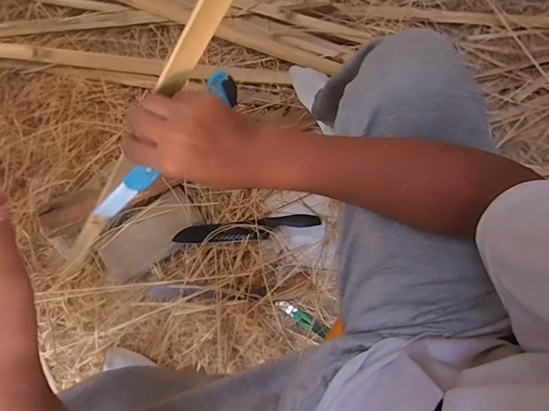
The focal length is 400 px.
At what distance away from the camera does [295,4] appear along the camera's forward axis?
0.923m

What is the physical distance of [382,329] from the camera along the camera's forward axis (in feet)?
1.435

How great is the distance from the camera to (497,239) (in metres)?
0.311

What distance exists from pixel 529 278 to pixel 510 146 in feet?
2.232

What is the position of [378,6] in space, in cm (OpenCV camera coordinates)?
(23.9, -45.8, 91.3)

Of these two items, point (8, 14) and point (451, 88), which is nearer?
point (451, 88)

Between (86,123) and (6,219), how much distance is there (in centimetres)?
61.8

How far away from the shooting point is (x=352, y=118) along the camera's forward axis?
46.6cm

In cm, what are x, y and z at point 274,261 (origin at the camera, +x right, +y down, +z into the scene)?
(0.1, 11.6, 82.0)

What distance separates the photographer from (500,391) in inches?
9.22

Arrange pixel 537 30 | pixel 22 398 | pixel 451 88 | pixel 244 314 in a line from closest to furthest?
pixel 22 398, pixel 451 88, pixel 244 314, pixel 537 30

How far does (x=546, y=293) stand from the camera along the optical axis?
0.274 metres

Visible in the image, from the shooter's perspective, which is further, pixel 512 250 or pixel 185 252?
pixel 185 252

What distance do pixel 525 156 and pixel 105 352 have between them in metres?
0.955

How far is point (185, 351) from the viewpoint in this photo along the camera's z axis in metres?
0.761

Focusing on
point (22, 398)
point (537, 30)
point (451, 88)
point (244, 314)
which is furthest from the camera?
point (537, 30)

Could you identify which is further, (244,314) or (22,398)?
(244,314)

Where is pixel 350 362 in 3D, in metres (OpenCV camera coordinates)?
(0.079, 0.163, 0.410)

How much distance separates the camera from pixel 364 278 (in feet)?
1.533

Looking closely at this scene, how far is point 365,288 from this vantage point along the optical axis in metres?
0.470

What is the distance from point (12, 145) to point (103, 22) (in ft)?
1.111

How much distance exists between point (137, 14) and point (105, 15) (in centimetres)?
7.5

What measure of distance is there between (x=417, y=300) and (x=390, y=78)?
0.234 m
